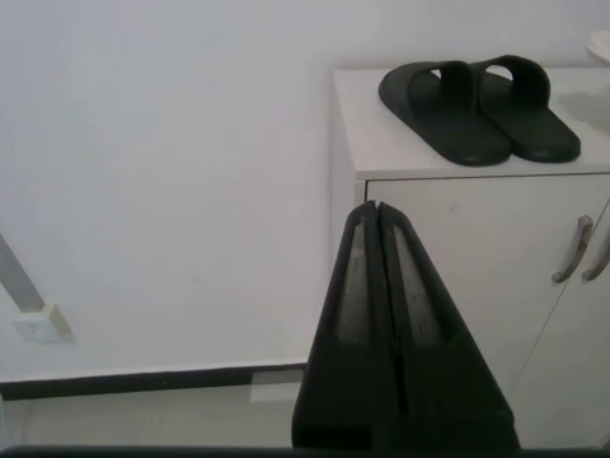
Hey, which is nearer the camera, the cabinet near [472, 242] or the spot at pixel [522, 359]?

cabinet near [472, 242]

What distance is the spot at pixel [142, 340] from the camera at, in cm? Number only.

76.2

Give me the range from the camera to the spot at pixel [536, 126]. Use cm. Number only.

32.7

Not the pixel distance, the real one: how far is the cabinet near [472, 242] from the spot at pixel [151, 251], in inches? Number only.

18.8

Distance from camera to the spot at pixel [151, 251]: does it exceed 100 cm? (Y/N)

N

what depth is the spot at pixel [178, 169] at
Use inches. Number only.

22.2

